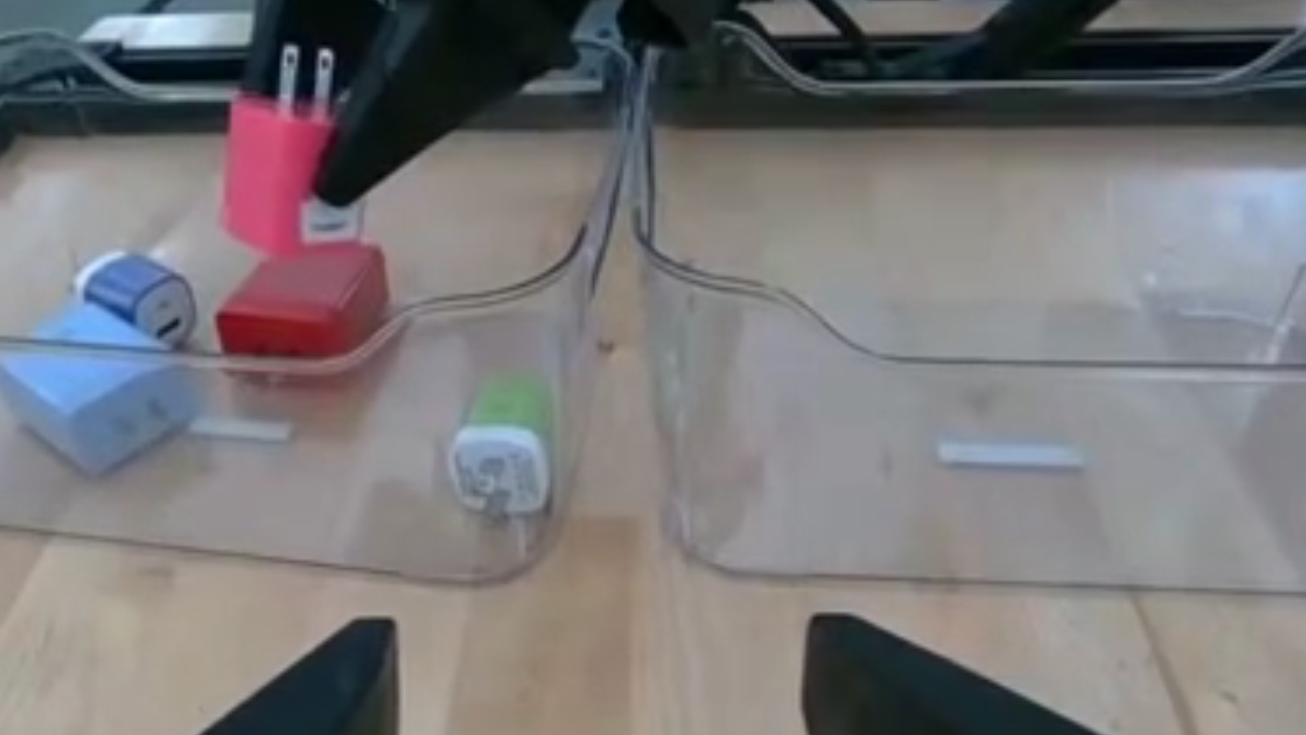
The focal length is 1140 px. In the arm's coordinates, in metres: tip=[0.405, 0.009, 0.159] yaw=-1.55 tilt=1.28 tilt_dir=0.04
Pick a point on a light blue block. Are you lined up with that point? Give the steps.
Light blue block: at (99, 407)
Spot straight below the gripper: below the image
Gap right in the image ~ -0.126 m
Gap up in the image ~ 0.187 m
Image right, in the arm's axes = (cos(yaw), sin(yaw)) = (cos(-1.55), sin(-1.55)) = (0.021, -1.000)
Image up, in the arm's axes = (-sin(yaw), cos(yaw)) = (1.000, 0.021)
Move = gap right * image right + gap up * image up = -0.126 * (0.021, -1.000) + 0.187 * (1.000, 0.021) = (0.184, 0.130) m
Goal = tip + move = (0.405, 0.009) + (0.184, 0.130) = (0.589, 0.139) m
Length of the move = sqrt(0.184**2 + 0.130**2) = 0.225 m
Lined up (within 0.02 m)? 0.225 >= 0.02, so no
